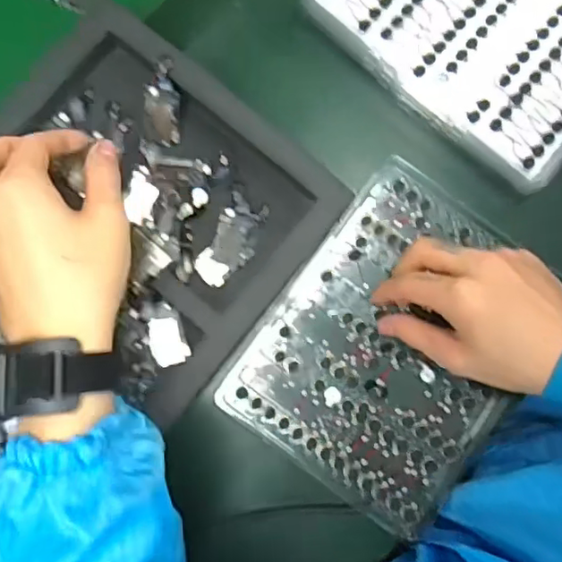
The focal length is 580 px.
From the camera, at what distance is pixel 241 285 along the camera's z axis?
403 mm

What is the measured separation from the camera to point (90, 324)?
0.959ft

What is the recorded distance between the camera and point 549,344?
1.087 feet

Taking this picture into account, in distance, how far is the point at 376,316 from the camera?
411 mm

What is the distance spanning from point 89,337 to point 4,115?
19.1 centimetres

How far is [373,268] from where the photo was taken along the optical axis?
0.412 metres

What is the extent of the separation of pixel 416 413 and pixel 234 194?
19.9cm

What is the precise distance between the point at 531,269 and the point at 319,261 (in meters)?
0.142

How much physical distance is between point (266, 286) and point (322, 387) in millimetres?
81

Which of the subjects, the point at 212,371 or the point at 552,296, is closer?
the point at 552,296

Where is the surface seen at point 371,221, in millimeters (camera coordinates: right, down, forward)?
(66, -43, 411)

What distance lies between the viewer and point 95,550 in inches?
10.57

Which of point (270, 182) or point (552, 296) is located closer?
point (552, 296)

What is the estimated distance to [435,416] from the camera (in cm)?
40.5

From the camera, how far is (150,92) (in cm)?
38.4

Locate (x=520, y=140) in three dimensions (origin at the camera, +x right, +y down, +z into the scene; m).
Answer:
(0.169, -0.099, 0.389)

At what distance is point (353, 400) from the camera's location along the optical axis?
0.408 m

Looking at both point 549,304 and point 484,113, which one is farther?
point 484,113

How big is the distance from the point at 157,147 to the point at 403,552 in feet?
1.057

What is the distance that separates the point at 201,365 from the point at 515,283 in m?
0.211

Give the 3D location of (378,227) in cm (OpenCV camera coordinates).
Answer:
(7.1, -3.9, 41.1)
